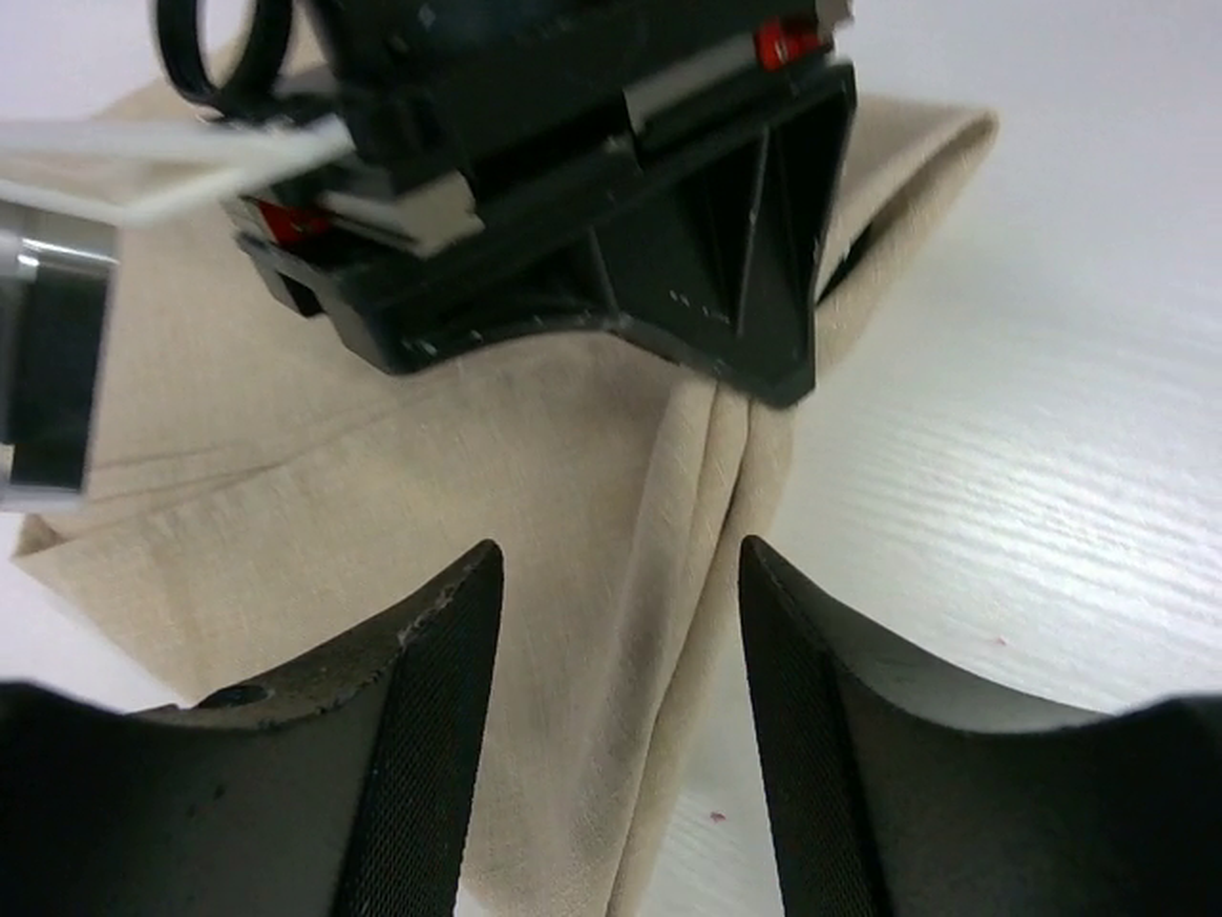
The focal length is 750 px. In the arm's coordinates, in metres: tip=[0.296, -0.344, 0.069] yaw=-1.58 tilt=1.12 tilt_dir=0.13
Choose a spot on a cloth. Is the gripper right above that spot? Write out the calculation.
Cloth: at (281, 488)
Going straight down, the gripper lands at: (656, 568)
Error right in the image ≈ -0.124 m
Error up in the image ≈ 0.029 m
Image right, in the arm's axes = (cos(yaw), sin(yaw)) = (cos(-1.58), sin(-1.58)) = (-0.009, -1.000)
Image up, in the arm's axes = (-sin(yaw), cos(yaw)) = (1.000, -0.009)
Move = error right · image right + error up · image up = -0.124 · (-0.009, -1.000) + 0.029 · (1.000, -0.009) = (0.030, 0.124) m
Goal = tip + move = (0.296, -0.344) + (0.030, 0.124) = (0.326, -0.220) m
Distance to move = √(0.030² + 0.124²) = 0.128 m
Lined up (within 0.02 m)? 0.128 ≥ 0.02, so no
